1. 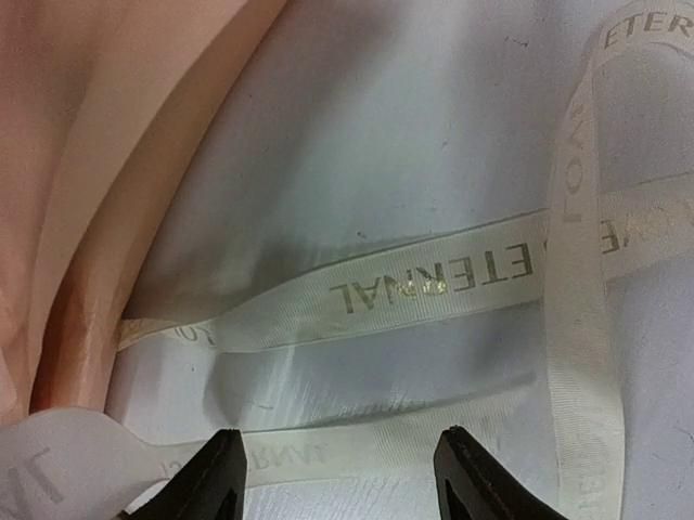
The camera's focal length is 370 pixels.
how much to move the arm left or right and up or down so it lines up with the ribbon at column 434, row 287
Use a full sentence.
The horizontal and vertical correction to target the ribbon at column 434, row 287 is 1.0 in to the right and 1.3 in up.

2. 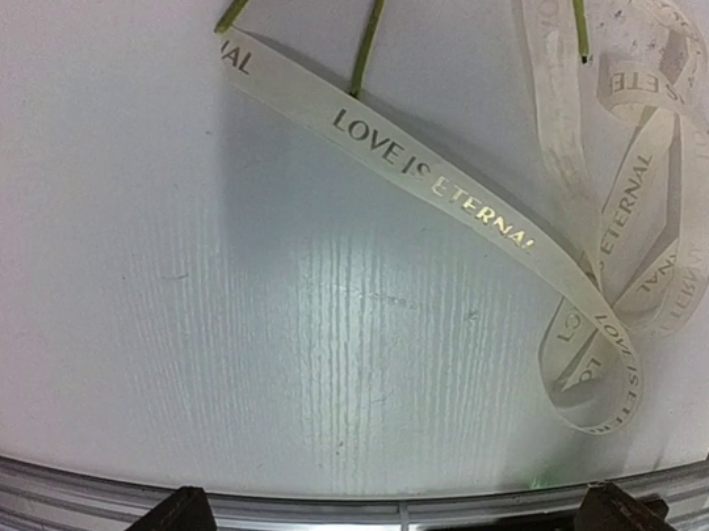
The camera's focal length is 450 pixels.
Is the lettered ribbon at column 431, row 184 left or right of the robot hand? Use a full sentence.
For alignment with the lettered ribbon at column 431, row 184, the direction of travel is right.

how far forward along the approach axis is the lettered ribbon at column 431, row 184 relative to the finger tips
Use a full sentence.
The along-axis distance from the fingertips to the lettered ribbon at column 431, row 184 works out to 5.7 in.

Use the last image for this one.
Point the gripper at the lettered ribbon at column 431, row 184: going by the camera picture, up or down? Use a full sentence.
Judging by the wrist camera, the tool tip reaches alignment with the lettered ribbon at column 431, row 184 by moving up.

